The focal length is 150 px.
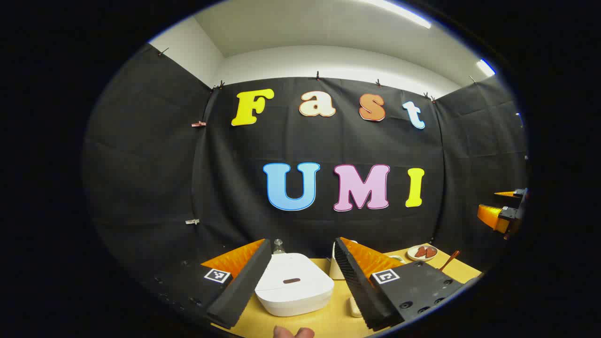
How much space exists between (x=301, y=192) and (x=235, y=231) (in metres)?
0.524

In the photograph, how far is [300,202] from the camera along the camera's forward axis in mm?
841

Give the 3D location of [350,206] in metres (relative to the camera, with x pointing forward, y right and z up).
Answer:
(0.819, 0.291, -0.225)

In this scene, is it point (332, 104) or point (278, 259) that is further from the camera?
point (332, 104)

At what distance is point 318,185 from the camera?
843 millimetres

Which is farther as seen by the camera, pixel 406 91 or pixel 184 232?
pixel 406 91

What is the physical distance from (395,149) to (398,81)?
2.535 ft

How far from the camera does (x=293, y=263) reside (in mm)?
505

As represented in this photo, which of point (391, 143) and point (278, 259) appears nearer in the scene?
point (278, 259)

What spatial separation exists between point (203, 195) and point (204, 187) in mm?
67

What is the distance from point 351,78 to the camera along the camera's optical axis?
888mm

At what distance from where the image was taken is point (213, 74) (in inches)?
35.55

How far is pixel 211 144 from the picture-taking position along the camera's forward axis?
34.12 inches

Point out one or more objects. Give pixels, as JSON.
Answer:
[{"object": "white rice cooker", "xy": [293, 288]}]

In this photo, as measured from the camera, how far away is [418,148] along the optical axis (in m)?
0.814

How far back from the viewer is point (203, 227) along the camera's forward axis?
2.664 ft

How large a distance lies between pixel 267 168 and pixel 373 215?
71.8 cm

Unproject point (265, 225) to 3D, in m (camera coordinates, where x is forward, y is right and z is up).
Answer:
(0.836, -0.210, -0.364)
